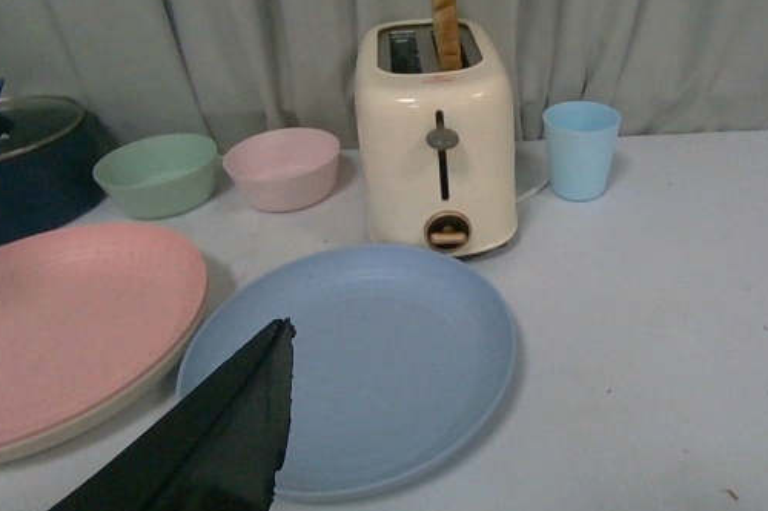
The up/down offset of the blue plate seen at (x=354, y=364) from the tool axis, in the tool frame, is 0.257 m down.
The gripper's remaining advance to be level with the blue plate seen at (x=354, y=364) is 0.235 m.
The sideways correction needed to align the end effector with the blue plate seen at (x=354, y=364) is 0.090 m left.
